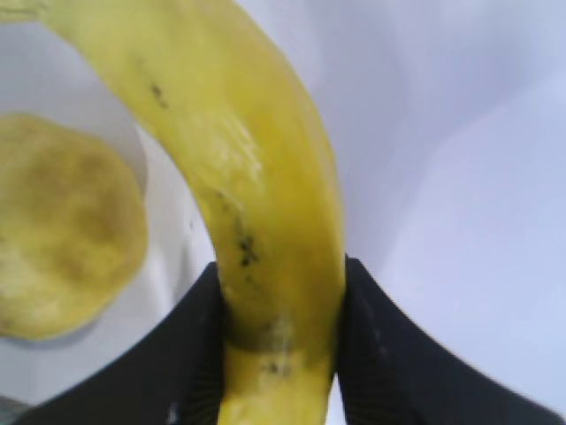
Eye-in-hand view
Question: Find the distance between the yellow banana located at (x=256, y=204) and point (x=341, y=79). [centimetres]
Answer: Approx. 8.6 cm

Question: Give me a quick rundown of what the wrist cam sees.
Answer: A curved yellow banana with brown spots runs down the middle, close to the camera, with its lower part by the dark gripper fingers. To its left is a rounded yellow item, partly cut off by the frame. The background is a plain pale surface, and the image is a bit blurry.

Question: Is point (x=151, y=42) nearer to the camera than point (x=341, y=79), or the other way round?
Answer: Point (x=151, y=42)

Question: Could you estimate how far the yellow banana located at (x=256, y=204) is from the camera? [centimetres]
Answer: Approx. 8.6 cm

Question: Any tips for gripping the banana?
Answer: Use a light grip around its middle so it doesn't bruise.

